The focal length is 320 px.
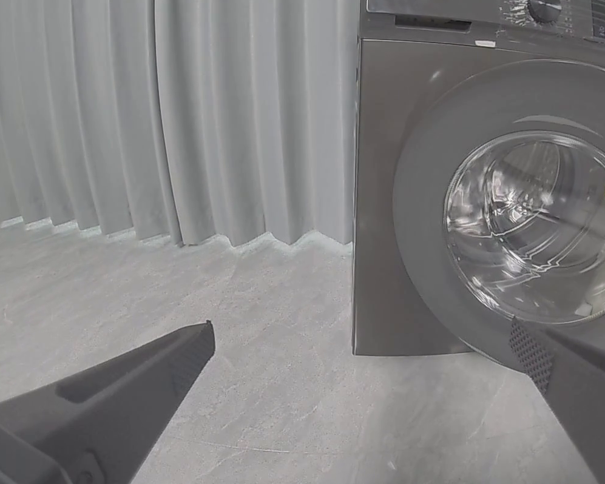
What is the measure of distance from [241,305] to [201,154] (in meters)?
0.559

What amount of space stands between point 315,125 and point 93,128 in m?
0.862

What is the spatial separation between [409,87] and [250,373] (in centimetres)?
73.0

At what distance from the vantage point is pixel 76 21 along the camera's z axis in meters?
0.843

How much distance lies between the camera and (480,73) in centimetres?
37.4

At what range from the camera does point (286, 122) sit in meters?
0.995

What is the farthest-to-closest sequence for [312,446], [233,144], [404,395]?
[233,144] > [404,395] > [312,446]

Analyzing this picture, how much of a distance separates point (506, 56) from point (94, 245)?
1548 mm

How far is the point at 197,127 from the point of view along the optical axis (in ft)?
3.505

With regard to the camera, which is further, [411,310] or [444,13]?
[411,310]

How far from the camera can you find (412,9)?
357mm

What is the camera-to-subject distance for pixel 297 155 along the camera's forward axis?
1077 millimetres

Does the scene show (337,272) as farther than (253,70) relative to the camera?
Yes

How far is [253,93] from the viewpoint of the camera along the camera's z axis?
985 millimetres

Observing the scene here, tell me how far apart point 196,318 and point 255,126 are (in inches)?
25.56

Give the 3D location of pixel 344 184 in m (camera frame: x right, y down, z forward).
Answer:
(0.143, -0.196, 1.076)

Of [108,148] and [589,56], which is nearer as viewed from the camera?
[589,56]

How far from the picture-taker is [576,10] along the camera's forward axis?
302mm

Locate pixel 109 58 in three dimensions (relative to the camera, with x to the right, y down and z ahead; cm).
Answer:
(-70.3, -59.2, 90.8)

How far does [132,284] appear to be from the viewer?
1.078m

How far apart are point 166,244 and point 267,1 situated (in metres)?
0.989

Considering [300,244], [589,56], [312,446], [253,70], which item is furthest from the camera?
[300,244]

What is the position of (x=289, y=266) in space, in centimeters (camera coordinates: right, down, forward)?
(-4.8, 8.8, 114.9)
